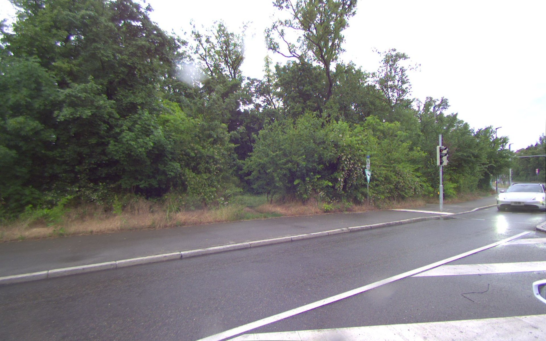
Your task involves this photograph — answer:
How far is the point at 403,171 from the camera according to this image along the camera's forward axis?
17238mm

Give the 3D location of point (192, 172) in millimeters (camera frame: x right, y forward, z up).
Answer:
(-3539, 12055, 21)

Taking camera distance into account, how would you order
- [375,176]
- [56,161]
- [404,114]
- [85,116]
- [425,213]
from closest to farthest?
1. [85,116]
2. [56,161]
3. [425,213]
4. [375,176]
5. [404,114]

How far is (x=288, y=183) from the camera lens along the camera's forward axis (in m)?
15.1

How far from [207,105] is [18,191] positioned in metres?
7.49

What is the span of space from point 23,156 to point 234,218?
7292mm

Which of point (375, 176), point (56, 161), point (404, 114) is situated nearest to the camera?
point (56, 161)

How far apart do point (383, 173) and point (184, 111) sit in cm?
1156

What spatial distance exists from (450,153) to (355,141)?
1371 centimetres

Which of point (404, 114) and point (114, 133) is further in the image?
point (404, 114)

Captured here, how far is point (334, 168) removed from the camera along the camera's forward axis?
14274 mm

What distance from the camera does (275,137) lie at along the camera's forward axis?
1295cm

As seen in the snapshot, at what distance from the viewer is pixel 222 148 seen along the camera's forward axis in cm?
1292

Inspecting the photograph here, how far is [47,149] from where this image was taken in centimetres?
978

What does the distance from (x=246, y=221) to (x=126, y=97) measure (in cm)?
638

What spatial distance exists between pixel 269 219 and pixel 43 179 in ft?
28.5

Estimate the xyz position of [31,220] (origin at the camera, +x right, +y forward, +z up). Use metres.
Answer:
(-7.58, 8.72, -1.43)

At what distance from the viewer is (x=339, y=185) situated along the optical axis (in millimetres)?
13741

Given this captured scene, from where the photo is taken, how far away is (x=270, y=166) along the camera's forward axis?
532 inches

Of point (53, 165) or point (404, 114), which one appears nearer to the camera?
point (53, 165)

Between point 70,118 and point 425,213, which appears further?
point 425,213

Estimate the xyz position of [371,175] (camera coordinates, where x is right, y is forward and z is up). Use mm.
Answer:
(5483, 15915, -151)

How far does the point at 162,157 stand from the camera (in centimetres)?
1151
